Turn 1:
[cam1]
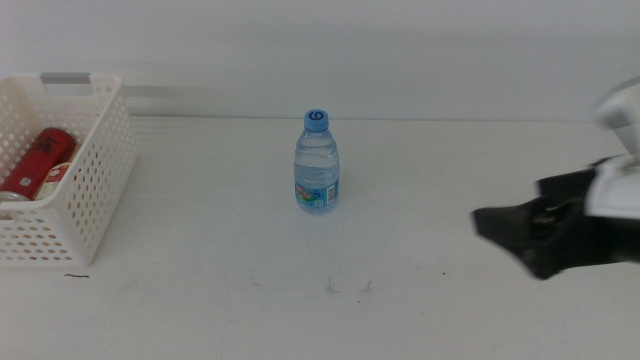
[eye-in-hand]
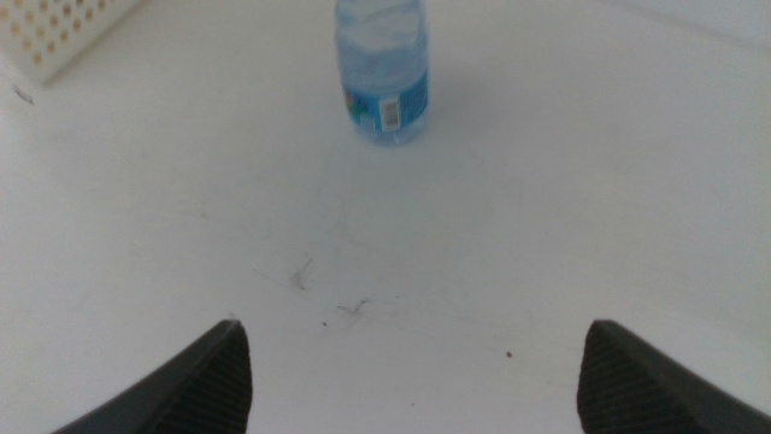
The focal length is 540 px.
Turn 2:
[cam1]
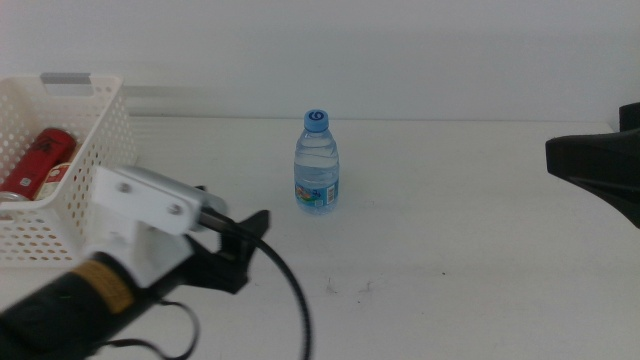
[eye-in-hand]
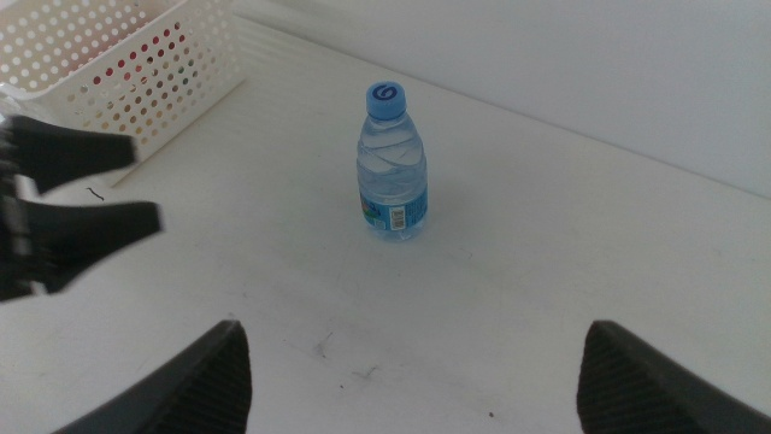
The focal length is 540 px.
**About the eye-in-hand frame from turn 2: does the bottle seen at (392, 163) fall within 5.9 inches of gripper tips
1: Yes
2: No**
2

